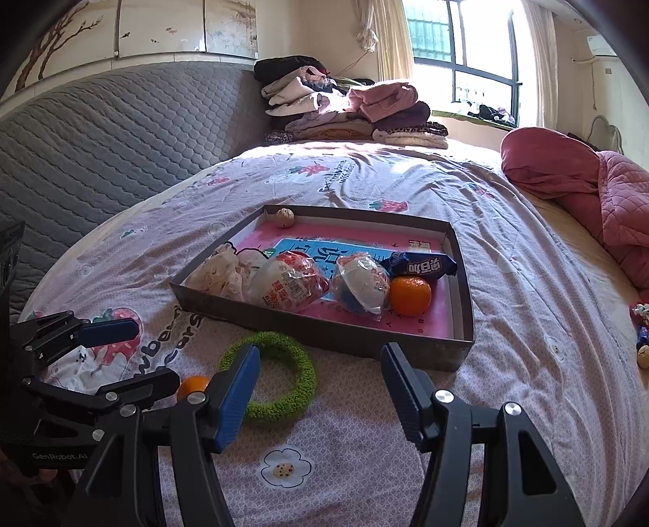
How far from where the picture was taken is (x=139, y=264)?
333 millimetres

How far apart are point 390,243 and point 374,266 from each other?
0.472 ft

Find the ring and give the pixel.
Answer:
[304, 377]

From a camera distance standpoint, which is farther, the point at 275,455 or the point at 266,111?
the point at 266,111

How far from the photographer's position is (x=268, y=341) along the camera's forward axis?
7.32 inches

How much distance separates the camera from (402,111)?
934mm

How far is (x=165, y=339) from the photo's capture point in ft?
0.708

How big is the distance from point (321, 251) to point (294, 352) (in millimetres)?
172

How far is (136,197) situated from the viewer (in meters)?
0.628

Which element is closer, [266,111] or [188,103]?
[188,103]

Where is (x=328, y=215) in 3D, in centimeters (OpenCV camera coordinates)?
(1.0, -10.7, 37.9)

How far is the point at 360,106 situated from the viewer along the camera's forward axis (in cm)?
103.3

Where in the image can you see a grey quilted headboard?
(102, 134)

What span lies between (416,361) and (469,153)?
1.214 m

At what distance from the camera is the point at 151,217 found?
0.477m

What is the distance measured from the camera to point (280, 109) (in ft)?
3.566

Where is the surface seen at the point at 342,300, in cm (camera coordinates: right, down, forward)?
(1.7, 1.4, 20.5)

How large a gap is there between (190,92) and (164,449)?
1.198 m

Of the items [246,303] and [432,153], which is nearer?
[246,303]
